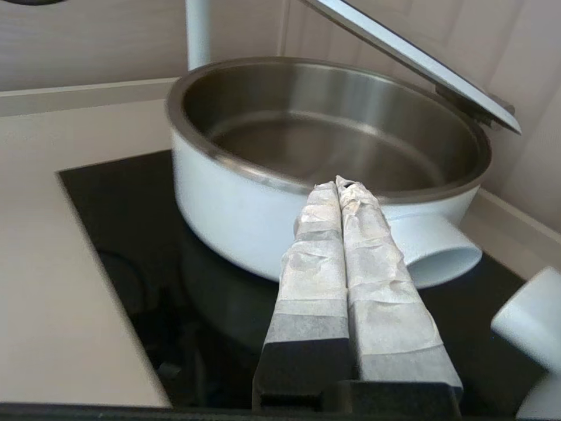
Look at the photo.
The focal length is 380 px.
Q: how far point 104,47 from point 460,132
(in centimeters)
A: 54.0
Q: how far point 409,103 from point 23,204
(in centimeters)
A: 44.2
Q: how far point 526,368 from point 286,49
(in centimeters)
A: 68.1
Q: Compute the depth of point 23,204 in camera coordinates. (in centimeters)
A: 39.0
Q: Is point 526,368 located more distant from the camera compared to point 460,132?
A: no
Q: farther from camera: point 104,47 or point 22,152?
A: point 104,47
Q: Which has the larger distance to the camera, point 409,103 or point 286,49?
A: point 286,49
